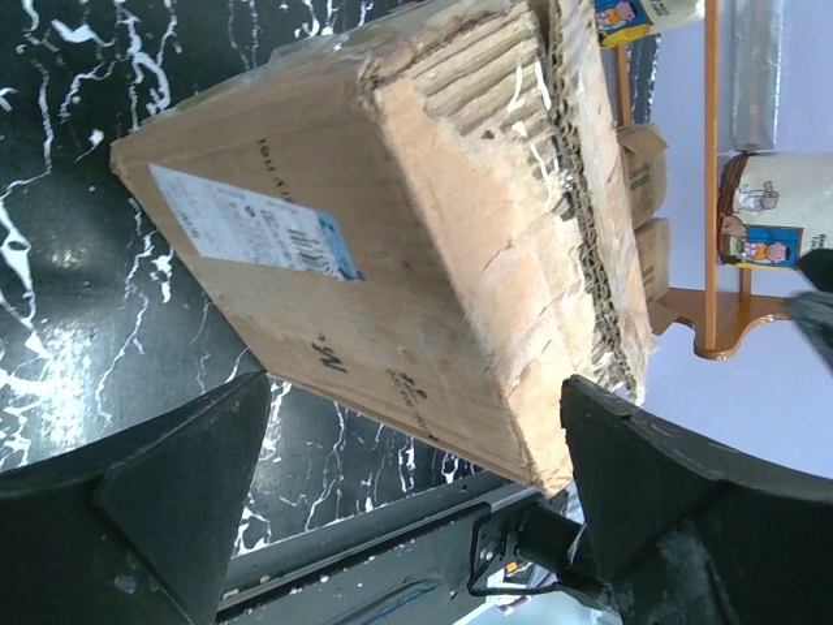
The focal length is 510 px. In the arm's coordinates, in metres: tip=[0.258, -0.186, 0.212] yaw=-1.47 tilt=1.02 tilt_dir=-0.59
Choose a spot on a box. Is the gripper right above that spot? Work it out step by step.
Box: at (392, 222)
Going straight down, the gripper lands at: (160, 311)
Gap right in the picture ≈ -0.007 m, ignoring height (the point only appears right of the landing spot because of the viewpoint)
Gap up in the picture ≈ 0.046 m
Picture right, in the arm's axes = (cos(yaw), sin(yaw)) = (cos(-1.47), sin(-1.47)) = (0.101, -0.995)
Picture up, in the arm's axes = (-sin(yaw), cos(yaw)) = (0.995, 0.101)
Move = gap right × picture right + gap up × picture up = -0.007 × (0.101, -0.995) + 0.046 × (0.995, 0.101) = (0.045, 0.012) m
Goal = tip + move = (0.258, -0.186) + (0.045, 0.012) = (0.303, -0.174) m
Distance to move = √(0.045² + 0.012²) = 0.047 m
Lined up (within 0.02 m)? 0.047 ≥ 0.02, so no
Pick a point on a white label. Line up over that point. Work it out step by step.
White label: at (254, 222)
Going straight down, the gripper lands at: (160, 311)
Gap right in the picture ≈ -0.005 m, ignoring height (the point only appears right of the landing spot because of the viewpoint)
Gap up in the picture ≈ 0.048 m
Picture right, in the arm's axes = (cos(yaw), sin(yaw)) = (cos(-1.47), sin(-1.47)) = (0.101, -0.995)
Picture up, in the arm's axes = (-sin(yaw), cos(yaw)) = (0.995, 0.101)
Move = gap right × picture right + gap up × picture up = -0.005 × (0.101, -0.995) + 0.048 × (0.995, 0.101) = (0.047, 0.010) m
Goal = tip + move = (0.258, -0.186) + (0.047, 0.010) = (0.305, -0.176) m
Distance to move = √(0.047² + 0.010²) = 0.048 m
Lined up already (within 0.02 m)? 0.048 ≥ 0.02, so no
